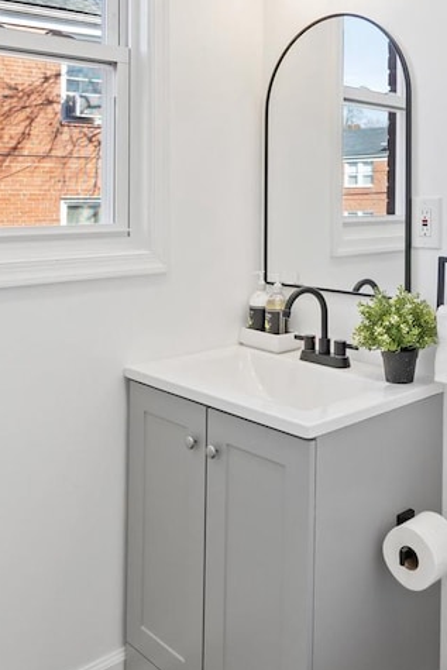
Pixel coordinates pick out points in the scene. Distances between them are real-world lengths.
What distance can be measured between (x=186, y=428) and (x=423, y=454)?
585mm

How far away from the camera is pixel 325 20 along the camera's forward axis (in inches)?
80.3

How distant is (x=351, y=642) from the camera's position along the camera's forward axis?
172 cm

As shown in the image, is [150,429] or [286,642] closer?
[286,642]

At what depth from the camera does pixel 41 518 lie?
78.1 inches

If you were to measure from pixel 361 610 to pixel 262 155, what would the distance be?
4.29 feet

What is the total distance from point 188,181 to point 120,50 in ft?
1.38

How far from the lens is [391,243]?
1961mm

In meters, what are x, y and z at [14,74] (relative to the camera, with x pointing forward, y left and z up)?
(1.88, 0.55, 0.69)

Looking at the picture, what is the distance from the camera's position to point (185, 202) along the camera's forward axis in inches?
84.3

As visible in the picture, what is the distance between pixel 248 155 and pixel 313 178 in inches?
9.7

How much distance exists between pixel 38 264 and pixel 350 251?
2.80 feet

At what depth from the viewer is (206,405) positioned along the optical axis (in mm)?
1801

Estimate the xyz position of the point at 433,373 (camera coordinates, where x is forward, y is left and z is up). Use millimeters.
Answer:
(1873, -529, -90)

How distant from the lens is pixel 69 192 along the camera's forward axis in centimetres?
203

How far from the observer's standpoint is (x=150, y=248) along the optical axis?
209cm

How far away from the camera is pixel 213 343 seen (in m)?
2.27

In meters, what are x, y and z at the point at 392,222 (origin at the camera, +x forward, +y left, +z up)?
(1.95, -0.46, 0.30)

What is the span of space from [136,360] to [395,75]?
106 centimetres

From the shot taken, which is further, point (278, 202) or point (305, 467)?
point (278, 202)

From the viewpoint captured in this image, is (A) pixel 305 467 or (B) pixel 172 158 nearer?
(A) pixel 305 467
